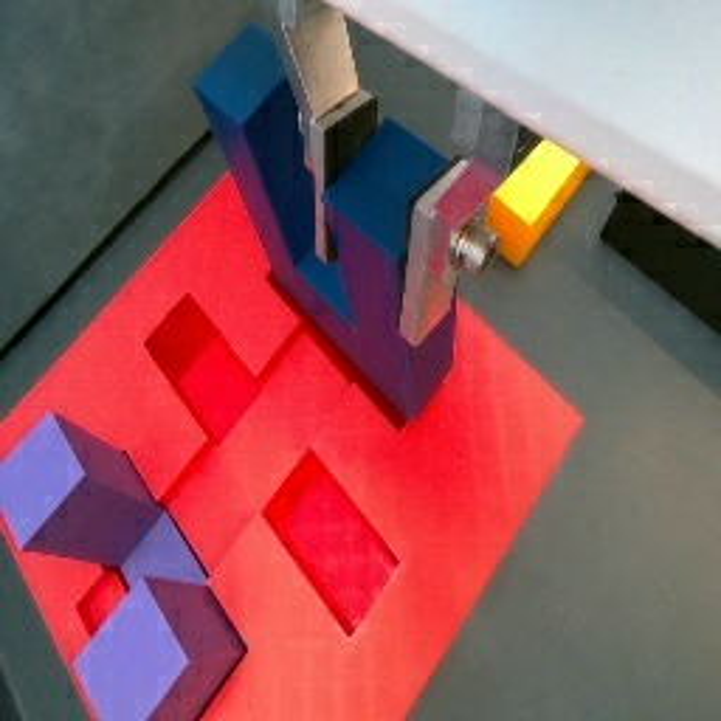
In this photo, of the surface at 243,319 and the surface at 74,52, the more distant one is the surface at 74,52.
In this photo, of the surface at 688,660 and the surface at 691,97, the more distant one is the surface at 688,660.
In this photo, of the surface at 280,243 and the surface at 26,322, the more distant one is the surface at 26,322.
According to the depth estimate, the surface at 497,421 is twenty-two centimetres from the camera.
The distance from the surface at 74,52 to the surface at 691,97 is thirty-eight centimetres.
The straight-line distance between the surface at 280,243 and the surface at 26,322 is twenty-five centimetres.
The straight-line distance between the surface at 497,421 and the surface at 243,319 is fourteen centimetres.
